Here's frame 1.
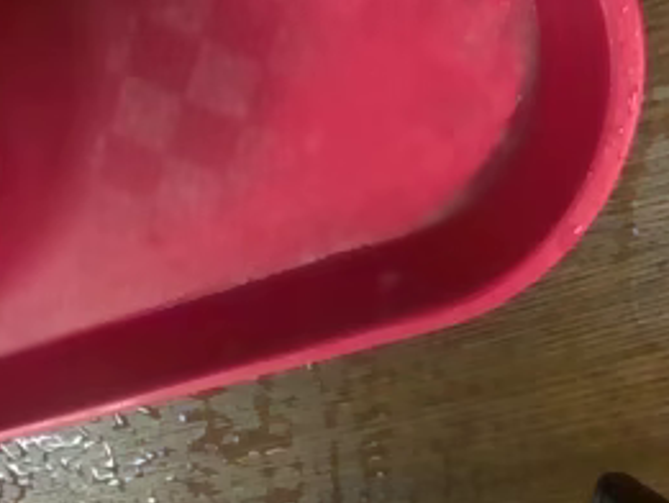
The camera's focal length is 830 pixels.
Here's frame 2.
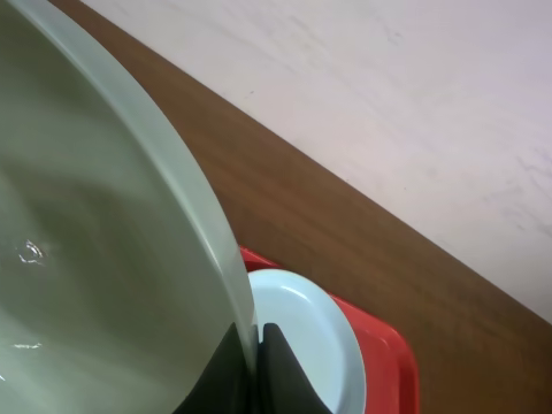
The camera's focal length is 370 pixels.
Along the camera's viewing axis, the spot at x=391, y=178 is fifty-six centimetres out.
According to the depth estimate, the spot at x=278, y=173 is fifty-one centimetres from the camera.
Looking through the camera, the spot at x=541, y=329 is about sixty-nine centimetres away.
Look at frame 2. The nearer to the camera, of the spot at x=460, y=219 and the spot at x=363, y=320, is the spot at x=363, y=320.
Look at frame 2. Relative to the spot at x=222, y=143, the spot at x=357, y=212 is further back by nine centimetres.
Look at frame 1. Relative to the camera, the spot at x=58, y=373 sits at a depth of nineteen centimetres.
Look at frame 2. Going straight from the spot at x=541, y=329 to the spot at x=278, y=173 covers fifty-seven centimetres.
